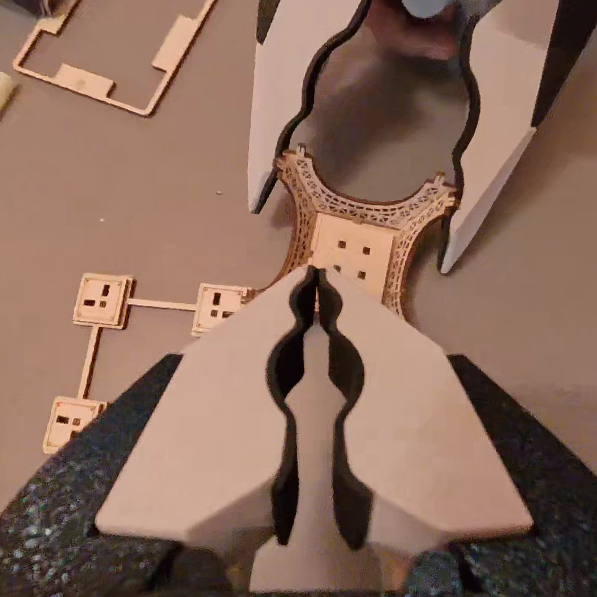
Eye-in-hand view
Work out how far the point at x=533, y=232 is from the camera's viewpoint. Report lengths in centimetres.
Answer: Roughly 20 centimetres.
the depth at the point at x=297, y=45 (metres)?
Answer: Roughly 0.16 metres.
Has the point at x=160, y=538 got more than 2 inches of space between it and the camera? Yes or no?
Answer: Yes.
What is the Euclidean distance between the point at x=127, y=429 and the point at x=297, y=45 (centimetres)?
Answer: Roughly 14 centimetres.
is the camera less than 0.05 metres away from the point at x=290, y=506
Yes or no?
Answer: No.
